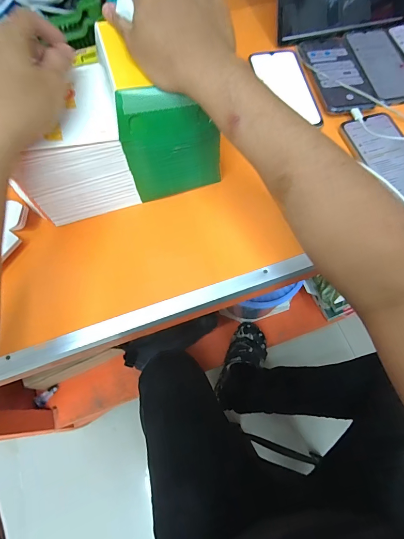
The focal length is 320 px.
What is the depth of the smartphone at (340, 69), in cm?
50.4
